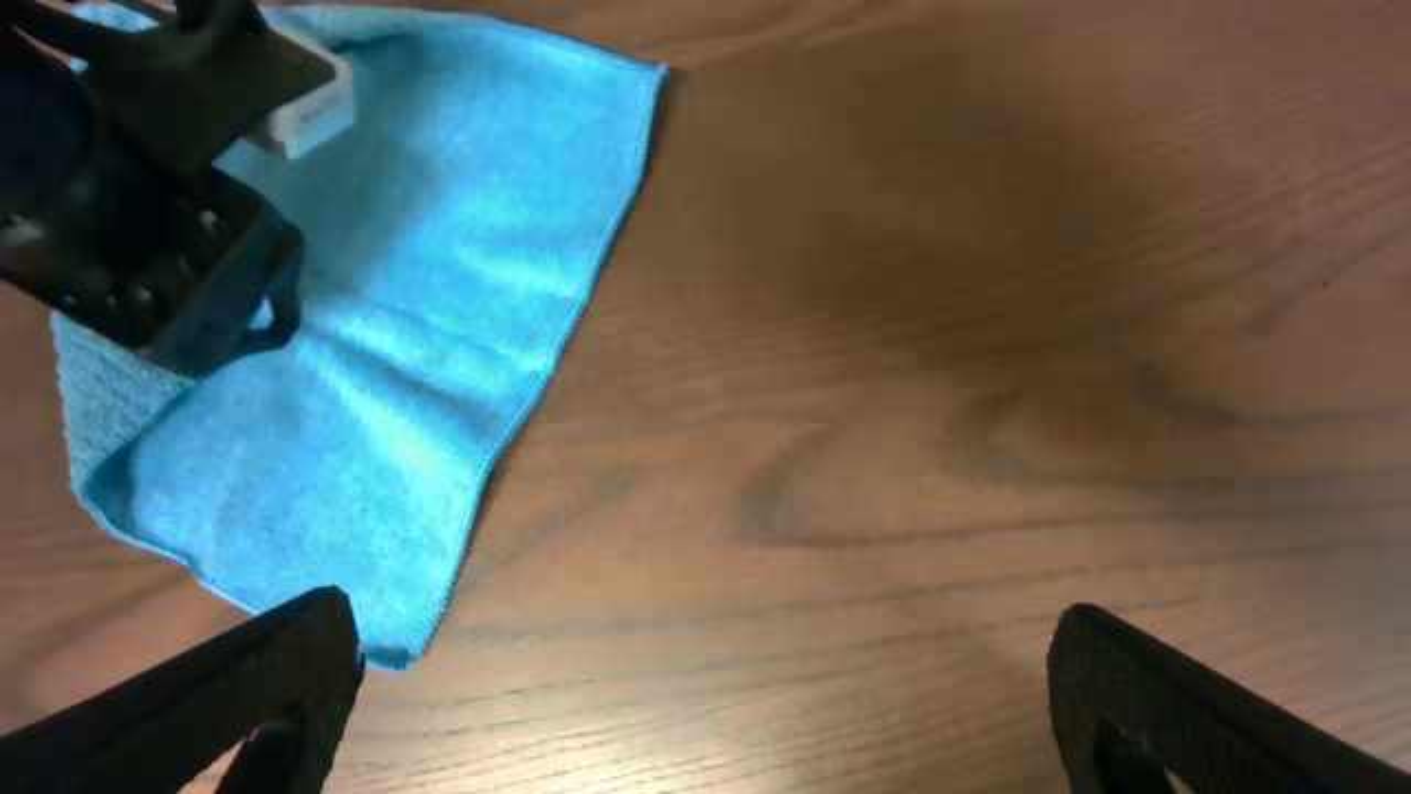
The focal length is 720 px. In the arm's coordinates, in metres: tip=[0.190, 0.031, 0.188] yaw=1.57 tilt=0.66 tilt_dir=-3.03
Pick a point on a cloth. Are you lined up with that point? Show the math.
Cloth: at (292, 473)
Spot straight below the gripper: (745, 592)
Offset right in the picture ≈ -0.197 m
Offset up in the picture ≈ 0.048 m
Picture right, in the arm's axes = (cos(yaw), sin(yaw)) = (cos(1.57), sin(1.57)) = (0.001, 1.000)
Picture up, in the arm's axes = (-sin(yaw), cos(yaw)) = (-1.000, 0.001)
Move = offset right · picture right + offset up · picture up = -0.197 · (0.001, 1.000) + 0.048 · (-1.000, 0.001) = (-0.048, -0.197) m
Target = tip + move = (0.190, 0.031) + (-0.048, -0.197) = (0.142, -0.166) m
Length of the move = √((-0.048)² + (-0.197)²) = 0.203 m
Lined up (within 0.02 m)? 0.203 ≥ 0.02, so no
